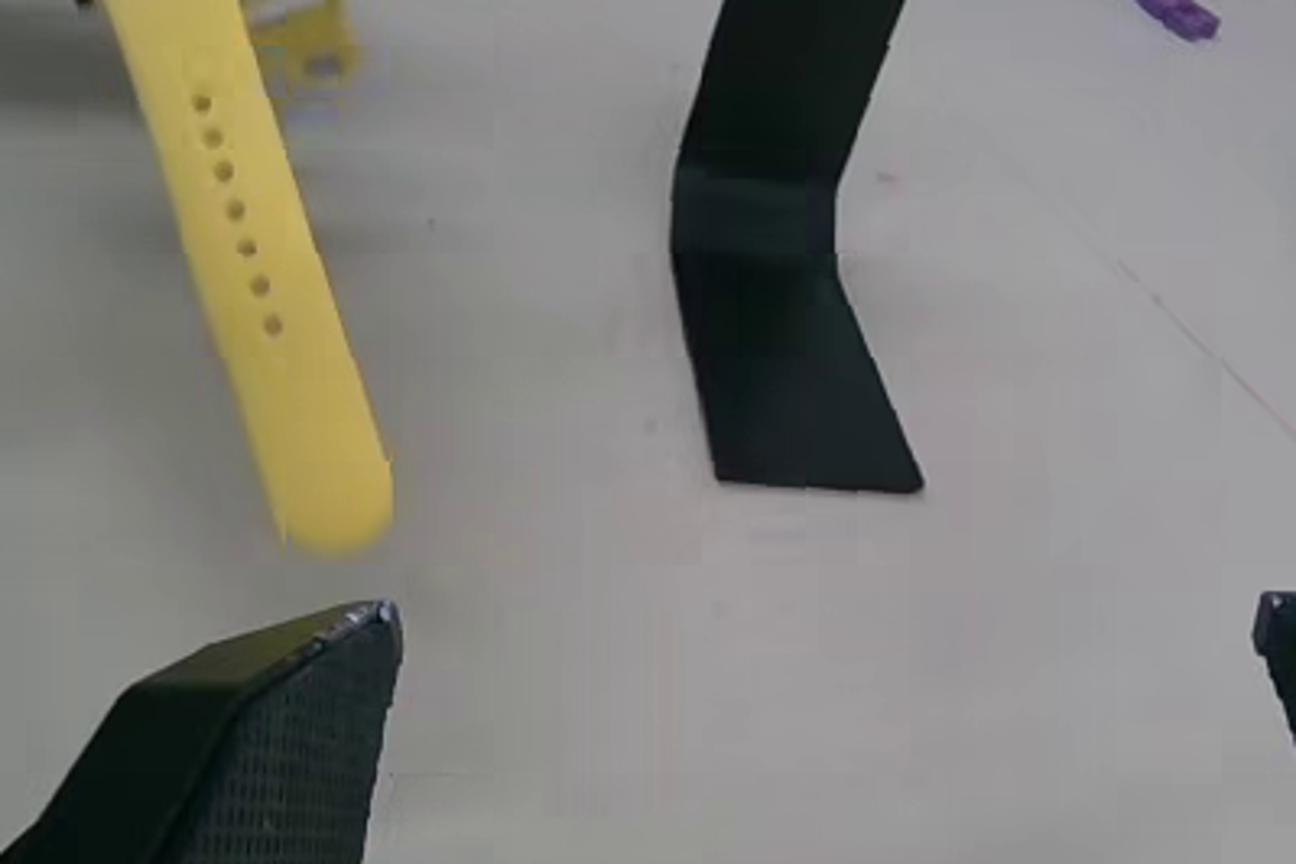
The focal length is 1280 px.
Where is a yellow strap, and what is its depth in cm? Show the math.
Location: (177, 17)
Endpoints: (191, 273), (310, 238)
Apparent span = sqrt((310 - 191)^2 + (273 - 238)^2) = 124 px
Real span: about 1.9 cm
Depth = focal length * real span / apparent span = 1280 * 1.9 / 124 = 19.6 cm
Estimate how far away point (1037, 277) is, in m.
0.410
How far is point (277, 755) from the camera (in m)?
0.078
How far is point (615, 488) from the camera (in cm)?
28.9
